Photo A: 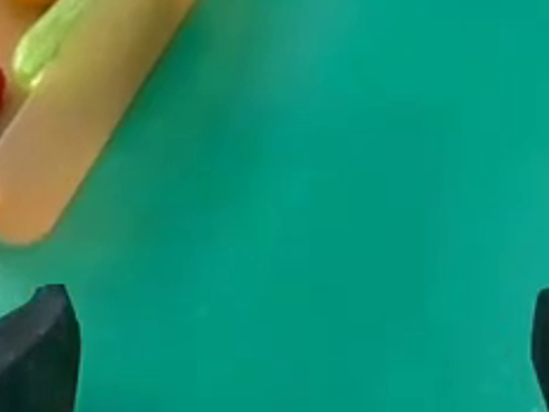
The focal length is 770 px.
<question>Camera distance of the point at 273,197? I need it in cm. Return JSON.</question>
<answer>{"estimate_cm": 36.1}</answer>
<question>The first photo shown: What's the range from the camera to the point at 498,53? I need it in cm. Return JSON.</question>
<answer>{"estimate_cm": 37.1}</answer>
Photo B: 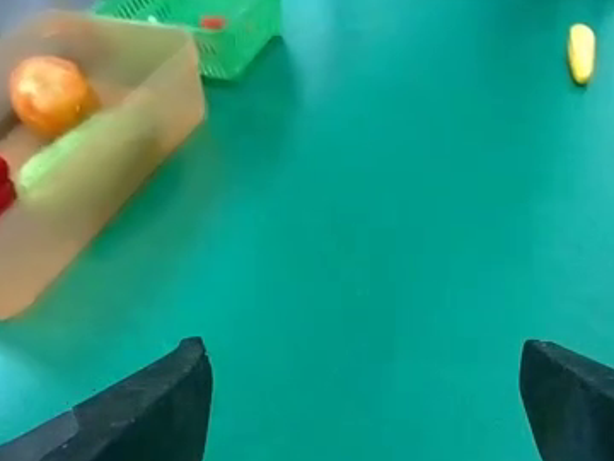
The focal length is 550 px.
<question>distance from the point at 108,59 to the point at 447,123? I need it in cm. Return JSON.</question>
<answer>{"estimate_cm": 30.6}</answer>
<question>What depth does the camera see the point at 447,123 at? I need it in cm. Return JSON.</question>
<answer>{"estimate_cm": 41.4}</answer>
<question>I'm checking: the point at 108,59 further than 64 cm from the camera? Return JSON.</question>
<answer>{"estimate": false}</answer>
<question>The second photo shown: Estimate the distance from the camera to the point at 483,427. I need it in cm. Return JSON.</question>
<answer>{"estimate_cm": 26.3}</answer>
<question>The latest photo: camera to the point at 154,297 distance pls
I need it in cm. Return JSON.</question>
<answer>{"estimate_cm": 35.4}</answer>
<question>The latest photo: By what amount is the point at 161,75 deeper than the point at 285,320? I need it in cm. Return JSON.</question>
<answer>{"estimate_cm": 8.3}</answer>
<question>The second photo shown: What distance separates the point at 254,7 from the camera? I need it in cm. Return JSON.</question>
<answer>{"estimate_cm": 47.8}</answer>
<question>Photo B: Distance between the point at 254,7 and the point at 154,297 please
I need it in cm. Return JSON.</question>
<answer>{"estimate_cm": 26.7}</answer>
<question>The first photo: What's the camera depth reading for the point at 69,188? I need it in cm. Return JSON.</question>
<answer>{"estimate_cm": 38.9}</answer>
